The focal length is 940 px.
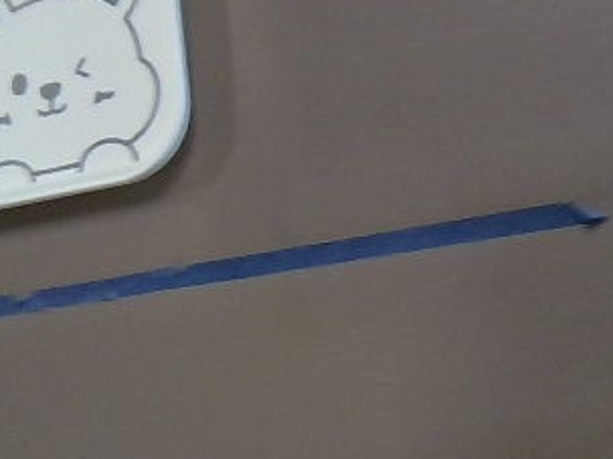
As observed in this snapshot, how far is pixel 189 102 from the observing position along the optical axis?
0.430 m

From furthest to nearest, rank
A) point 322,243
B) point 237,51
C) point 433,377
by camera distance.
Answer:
point 237,51, point 322,243, point 433,377

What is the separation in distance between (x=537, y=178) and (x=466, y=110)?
41mm

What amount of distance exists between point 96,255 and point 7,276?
49mm

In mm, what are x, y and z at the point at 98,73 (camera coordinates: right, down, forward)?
(-94, -71, 450)

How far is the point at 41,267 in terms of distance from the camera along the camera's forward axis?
1.477 feet

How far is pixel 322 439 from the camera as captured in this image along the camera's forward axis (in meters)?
0.387

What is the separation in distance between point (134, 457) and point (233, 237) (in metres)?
0.108

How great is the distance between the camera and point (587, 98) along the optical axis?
363 millimetres

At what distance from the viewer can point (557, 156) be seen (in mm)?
365

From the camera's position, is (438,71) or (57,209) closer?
(438,71)

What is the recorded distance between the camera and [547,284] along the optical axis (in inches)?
14.15

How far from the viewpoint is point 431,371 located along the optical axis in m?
0.373

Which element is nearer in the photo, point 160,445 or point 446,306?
point 446,306

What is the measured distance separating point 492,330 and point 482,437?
4.3 cm

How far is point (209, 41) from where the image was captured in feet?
1.416

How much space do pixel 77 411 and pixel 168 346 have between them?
5.4cm

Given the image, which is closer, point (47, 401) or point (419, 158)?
point (419, 158)

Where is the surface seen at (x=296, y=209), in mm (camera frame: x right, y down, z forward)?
(-4, -8, 405)

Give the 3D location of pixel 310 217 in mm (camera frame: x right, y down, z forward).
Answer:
(2, -5, 402)

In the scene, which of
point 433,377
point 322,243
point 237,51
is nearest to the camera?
point 433,377

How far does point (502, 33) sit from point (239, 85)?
4.62 inches

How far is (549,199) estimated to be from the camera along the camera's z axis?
36.4cm
